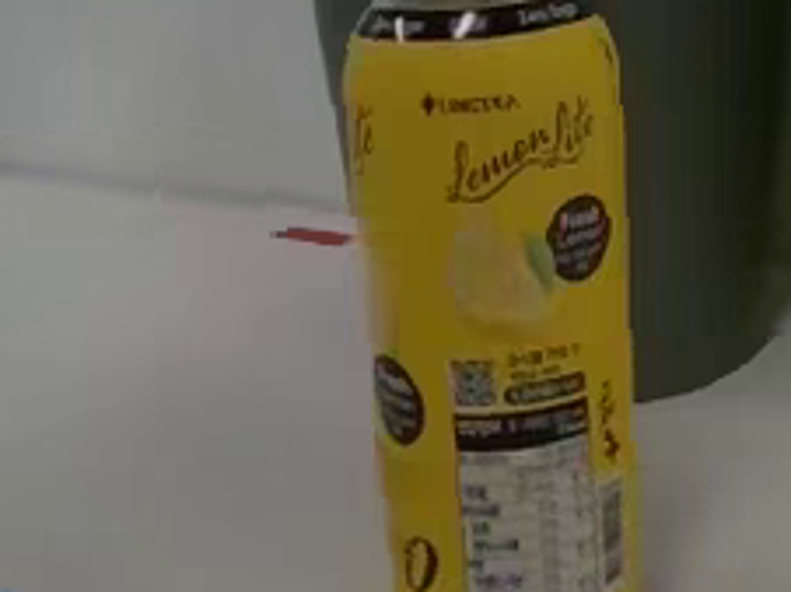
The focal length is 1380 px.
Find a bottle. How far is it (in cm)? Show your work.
Pixel: (484, 127)
Endpoints: (368, 270), (623, 249)
Span in the image = √((623 - 368)² + (270 - 249)²) = 256 px
Actual span ≈ 5.8 cm
Distance from the camera = focal length · actual span / span in the image = 1380 · 5.8 / 256 = 31.3 cm
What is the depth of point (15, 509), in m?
0.447
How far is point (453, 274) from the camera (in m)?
0.297
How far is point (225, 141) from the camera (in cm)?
77.5
